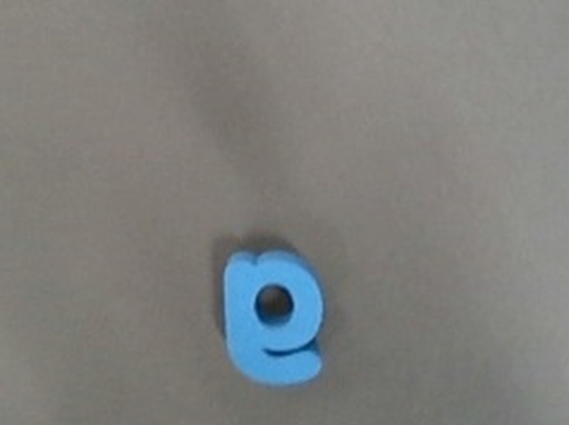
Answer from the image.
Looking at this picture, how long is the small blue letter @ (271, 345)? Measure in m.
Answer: 0.034m.
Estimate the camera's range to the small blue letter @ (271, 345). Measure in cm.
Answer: 22.7cm.
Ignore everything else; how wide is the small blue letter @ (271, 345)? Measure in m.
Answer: 0.023m.
